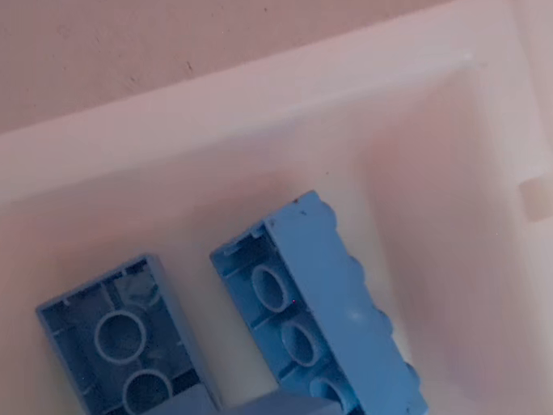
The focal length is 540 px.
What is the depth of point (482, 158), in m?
0.098
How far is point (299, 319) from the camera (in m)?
0.141
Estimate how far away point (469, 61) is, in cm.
9.5
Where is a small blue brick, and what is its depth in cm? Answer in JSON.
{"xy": [288, 268], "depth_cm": 13.5}
